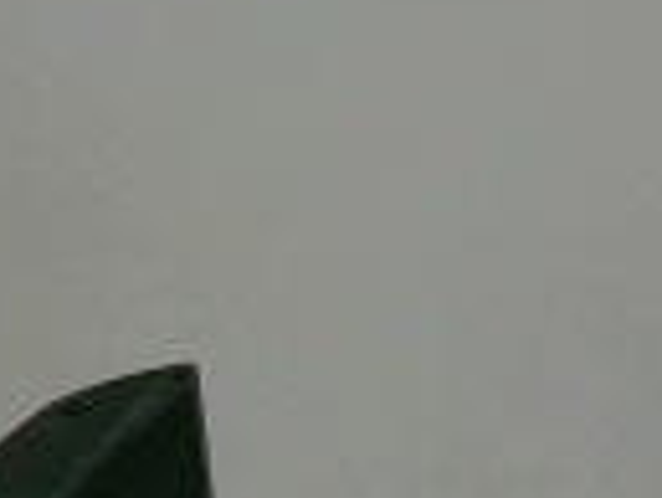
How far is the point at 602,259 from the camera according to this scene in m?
0.207

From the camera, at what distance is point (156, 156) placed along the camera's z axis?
268 millimetres

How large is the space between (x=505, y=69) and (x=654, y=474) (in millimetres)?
126

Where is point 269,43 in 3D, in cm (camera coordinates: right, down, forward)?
(-1.4, -5.1, 29.7)

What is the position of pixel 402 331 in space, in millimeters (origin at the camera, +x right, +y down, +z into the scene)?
(13, 15, 205)

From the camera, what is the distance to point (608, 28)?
0.884 feet

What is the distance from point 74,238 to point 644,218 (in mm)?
118

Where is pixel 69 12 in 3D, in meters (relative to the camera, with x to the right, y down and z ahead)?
(-0.067, -0.063, 0.332)

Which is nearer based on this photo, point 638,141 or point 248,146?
point 638,141

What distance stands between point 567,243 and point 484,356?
33mm

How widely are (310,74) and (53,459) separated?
0.209 meters

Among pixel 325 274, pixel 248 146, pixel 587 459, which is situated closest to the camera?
pixel 587 459

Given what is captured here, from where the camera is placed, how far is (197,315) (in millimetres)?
222

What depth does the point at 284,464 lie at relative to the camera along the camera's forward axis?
188 millimetres

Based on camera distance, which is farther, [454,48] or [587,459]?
[454,48]

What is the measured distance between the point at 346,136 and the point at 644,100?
6.7cm

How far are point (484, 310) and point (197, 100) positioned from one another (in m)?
0.108

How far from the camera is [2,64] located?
0.316m

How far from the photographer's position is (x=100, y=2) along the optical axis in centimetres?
33.2

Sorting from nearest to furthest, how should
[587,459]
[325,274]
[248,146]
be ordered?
[587,459], [325,274], [248,146]

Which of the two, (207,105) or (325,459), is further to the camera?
(207,105)

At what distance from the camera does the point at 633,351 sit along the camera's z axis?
0.187 metres

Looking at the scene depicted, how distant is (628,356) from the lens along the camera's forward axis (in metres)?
0.186
